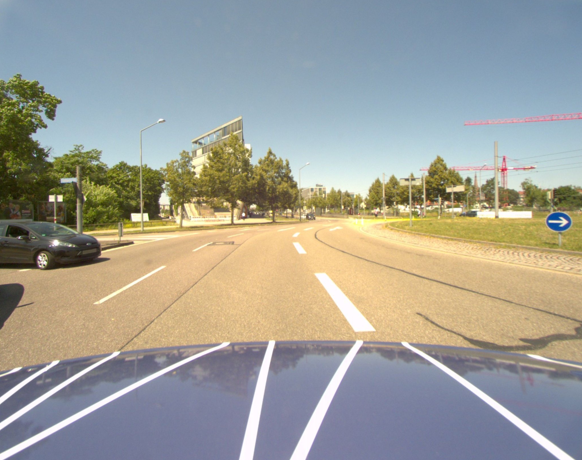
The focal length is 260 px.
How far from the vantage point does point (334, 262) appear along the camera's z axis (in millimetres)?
8250

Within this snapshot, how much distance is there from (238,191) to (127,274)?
26.8m

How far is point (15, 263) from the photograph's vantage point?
720 centimetres

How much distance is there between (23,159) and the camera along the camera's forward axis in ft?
69.6

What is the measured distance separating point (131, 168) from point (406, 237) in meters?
82.5

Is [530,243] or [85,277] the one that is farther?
[530,243]

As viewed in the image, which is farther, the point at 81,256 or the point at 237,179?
the point at 237,179

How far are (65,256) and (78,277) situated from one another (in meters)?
1.03

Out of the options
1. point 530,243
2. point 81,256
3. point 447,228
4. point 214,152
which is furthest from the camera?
point 214,152

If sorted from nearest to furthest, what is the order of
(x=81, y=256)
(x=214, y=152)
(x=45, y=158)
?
(x=81, y=256), (x=45, y=158), (x=214, y=152)

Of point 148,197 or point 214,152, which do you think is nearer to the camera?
point 214,152

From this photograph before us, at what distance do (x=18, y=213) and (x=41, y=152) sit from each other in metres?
8.57

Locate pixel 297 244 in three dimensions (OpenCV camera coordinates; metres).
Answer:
(0.24, 0.68, 12.55)

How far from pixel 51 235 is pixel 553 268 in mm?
14791

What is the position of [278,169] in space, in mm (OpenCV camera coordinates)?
(-2210, -9825, 41275)

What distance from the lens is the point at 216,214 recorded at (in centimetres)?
6123

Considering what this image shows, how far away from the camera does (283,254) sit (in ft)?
32.7

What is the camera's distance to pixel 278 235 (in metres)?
17.8

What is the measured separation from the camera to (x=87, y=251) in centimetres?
783

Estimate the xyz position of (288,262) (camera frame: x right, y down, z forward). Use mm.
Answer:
(-123, 1025, 8355)

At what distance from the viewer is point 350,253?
32.1 ft

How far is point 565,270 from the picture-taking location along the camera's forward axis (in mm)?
6576

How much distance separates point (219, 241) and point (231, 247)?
8.72 feet
